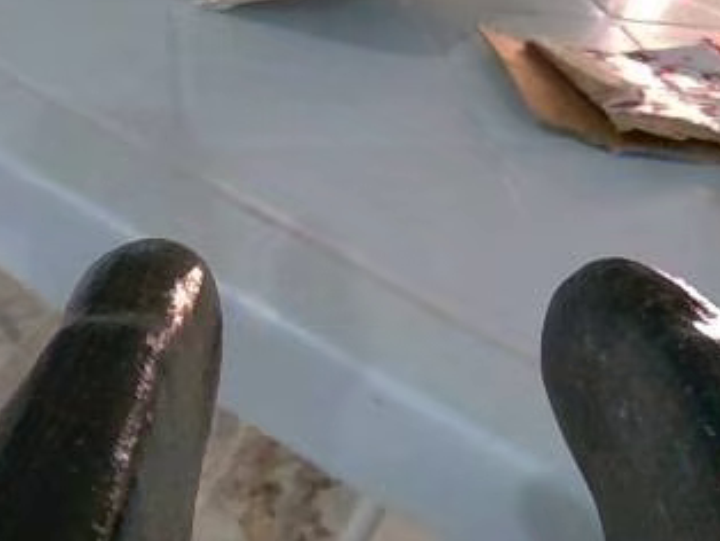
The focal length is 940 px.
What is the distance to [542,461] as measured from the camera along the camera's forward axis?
211 millimetres

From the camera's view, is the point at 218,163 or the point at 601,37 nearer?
the point at 218,163

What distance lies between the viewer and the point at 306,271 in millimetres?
240

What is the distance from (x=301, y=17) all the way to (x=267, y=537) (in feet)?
2.499

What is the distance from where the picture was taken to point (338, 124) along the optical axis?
0.301 m

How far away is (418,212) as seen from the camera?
27.3cm

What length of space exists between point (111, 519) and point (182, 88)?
252 mm

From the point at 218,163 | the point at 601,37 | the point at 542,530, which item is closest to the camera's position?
the point at 542,530

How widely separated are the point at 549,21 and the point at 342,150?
174mm

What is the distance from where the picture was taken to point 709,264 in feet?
0.938

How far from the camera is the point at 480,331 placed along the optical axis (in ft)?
0.780

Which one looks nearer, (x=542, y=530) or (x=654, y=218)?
(x=542, y=530)

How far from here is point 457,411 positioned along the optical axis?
0.217 metres

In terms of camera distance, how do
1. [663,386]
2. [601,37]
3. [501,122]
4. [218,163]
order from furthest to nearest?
[601,37] → [501,122] → [218,163] → [663,386]

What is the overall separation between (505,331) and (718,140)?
0.144 m

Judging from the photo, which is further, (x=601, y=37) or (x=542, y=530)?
(x=601, y=37)

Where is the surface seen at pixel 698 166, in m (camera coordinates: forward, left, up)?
(0.333, -0.120, 0.038)

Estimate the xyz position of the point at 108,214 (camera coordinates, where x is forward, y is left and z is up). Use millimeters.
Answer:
(240, 66, 15)

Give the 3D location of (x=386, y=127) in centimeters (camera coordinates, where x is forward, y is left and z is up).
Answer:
(30.8, -0.9, 4.8)

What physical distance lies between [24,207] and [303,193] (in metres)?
0.078

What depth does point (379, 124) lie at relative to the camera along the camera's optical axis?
30.8cm

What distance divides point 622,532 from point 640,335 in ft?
0.059

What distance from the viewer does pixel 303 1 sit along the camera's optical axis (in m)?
0.373
